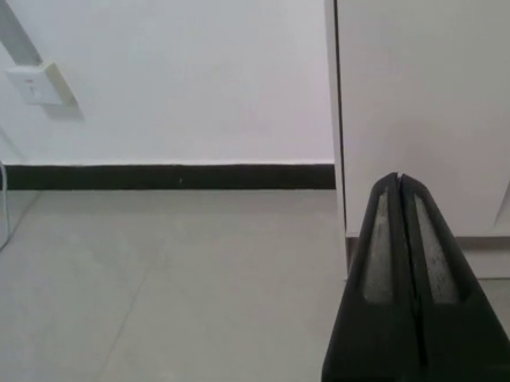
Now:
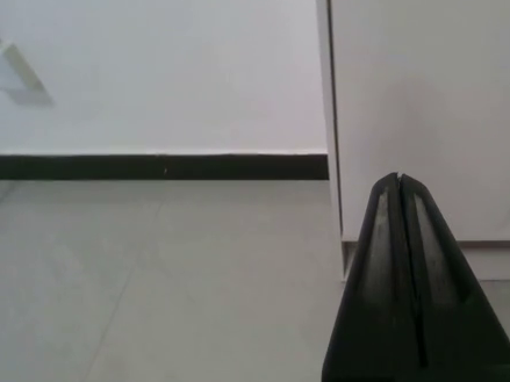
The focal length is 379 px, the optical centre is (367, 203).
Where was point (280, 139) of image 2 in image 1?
[288, 150]
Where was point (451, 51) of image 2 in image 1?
[438, 58]
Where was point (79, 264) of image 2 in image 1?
[99, 265]
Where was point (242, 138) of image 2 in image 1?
[253, 149]
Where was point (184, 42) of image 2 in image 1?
[204, 61]
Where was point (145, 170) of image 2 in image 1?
[162, 179]
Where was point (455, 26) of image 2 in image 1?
[441, 36]
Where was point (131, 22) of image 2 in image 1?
[158, 44]
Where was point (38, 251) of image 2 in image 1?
[61, 254]
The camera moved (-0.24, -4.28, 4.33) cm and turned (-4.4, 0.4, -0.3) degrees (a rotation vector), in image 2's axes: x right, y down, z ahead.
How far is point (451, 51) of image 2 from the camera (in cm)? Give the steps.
Same point in image 1: (438, 58)
Lens distortion: small
Corrected for the turn = (438, 58) rotated by (4.4, -0.4, 0.3) degrees = (438, 24)
Parallax in y = 24 - 51 = -27 px
Pixels from centre = 24 - 203 = -179 px
Depth = (focal length * move down - pixels from centre * move ahead) / parallax = (379 * (-4.28) - (-179) * 4.33) / (-27) = (-1622.12 - (-775.07)) / (-27) = -847.05 / (-27) = 31.4 cm
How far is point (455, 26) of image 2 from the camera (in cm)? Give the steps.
Same point in image 1: (441, 36)
Lens distortion: small
Corrected for the turn = (441, 36) rotated by (4.4, -0.4, 0.3) degrees = (442, 1)
Parallax in y = 1 - 26 = -25 px
Pixels from centre = 1 - 203 = -202 px
Depth = (focal length * move down - pixels from centre * move ahead) / parallax = (379 * (-4.28) - (-202) * 4.33) / (-25) = (-1622.12 - (-874.66)) / (-25) = -747.46 / (-25) = 29.9 cm
